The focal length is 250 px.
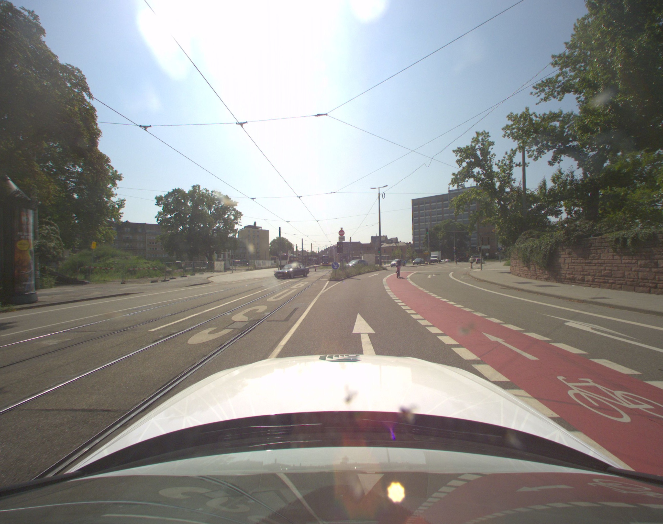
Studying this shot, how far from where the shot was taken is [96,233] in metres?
29.3

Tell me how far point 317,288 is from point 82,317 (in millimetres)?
9175

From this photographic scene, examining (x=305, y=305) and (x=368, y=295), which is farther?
(x=368, y=295)

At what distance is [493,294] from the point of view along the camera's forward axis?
1103 centimetres

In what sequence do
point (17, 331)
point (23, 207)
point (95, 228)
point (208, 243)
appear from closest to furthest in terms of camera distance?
point (17, 331) → point (23, 207) → point (95, 228) → point (208, 243)

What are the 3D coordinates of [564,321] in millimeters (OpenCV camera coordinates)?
(5534, 1452, 6019)

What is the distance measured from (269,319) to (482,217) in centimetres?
2937

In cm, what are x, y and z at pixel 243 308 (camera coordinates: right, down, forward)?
(-290, 149, 778)

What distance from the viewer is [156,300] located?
10.4 meters

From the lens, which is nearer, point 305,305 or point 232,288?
point 305,305

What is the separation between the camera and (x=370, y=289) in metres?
13.1

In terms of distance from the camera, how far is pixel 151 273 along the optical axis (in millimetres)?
35025

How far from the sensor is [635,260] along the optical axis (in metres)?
10.1

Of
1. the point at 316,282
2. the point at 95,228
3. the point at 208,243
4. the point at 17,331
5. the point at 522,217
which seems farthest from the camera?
the point at 208,243

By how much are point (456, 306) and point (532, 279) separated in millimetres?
12550

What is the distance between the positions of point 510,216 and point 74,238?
1838 inches

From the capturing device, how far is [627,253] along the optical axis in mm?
10414

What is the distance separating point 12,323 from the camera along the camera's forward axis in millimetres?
6595

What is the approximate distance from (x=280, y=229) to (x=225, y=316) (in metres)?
35.8

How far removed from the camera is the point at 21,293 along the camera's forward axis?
1023cm

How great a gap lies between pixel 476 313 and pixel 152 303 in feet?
36.5

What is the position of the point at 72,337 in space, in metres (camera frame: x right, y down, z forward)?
(-5.41, 1.55, 5.08)

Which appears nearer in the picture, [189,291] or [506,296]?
[506,296]
